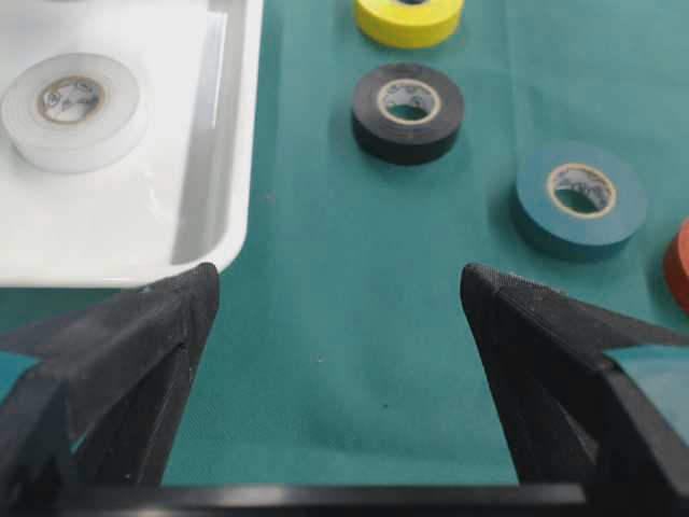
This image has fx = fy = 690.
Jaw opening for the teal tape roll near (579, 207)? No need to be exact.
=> 3 inches.
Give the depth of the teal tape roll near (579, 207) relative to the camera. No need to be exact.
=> 15 inches.
